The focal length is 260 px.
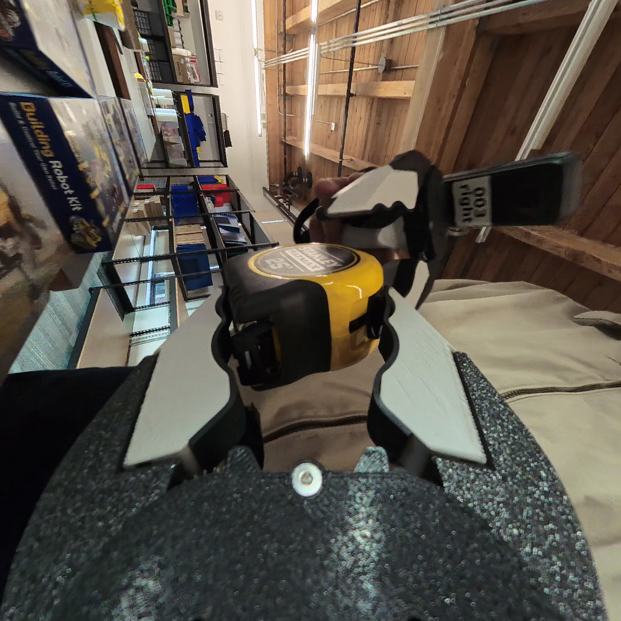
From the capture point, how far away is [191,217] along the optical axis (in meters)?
3.84

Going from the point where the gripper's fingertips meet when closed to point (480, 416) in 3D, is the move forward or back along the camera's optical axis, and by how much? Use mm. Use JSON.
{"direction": "back", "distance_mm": 85}

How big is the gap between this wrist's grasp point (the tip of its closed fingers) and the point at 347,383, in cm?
13.4

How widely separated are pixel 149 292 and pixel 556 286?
13.811 ft

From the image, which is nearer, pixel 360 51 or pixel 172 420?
pixel 172 420

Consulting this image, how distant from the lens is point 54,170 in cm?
39.4

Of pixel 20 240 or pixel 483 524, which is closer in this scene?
pixel 483 524

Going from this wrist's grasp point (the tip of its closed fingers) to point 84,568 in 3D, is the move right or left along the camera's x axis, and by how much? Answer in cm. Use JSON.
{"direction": "left", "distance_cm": 3.8}

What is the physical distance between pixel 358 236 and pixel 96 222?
1.590 ft

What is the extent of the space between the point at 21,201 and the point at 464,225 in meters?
0.40

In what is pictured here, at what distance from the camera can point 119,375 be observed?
311mm

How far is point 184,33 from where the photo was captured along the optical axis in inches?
174.86

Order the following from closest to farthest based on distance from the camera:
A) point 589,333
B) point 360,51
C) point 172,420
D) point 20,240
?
point 172,420, point 20,240, point 589,333, point 360,51

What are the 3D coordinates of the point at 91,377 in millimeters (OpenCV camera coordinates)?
(-250, 77, 297)

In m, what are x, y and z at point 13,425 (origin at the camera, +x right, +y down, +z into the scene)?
(-0.286, 0.111, 0.252)

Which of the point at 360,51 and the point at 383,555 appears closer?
the point at 383,555

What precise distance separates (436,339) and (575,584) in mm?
62

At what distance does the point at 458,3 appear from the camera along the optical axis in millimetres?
1752

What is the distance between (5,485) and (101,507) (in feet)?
0.91

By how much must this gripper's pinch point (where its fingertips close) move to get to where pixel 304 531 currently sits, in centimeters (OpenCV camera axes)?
(-0.1, 5.2, -10.8)

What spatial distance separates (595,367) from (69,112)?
780 mm

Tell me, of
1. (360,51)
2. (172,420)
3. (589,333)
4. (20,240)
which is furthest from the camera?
(360,51)

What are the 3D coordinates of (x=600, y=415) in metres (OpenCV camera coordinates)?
(0.247, 0.090, 0.222)

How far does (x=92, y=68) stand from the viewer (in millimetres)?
881

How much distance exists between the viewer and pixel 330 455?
0.20m

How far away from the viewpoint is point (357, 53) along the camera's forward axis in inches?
138.39

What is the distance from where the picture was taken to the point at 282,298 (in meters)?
0.10
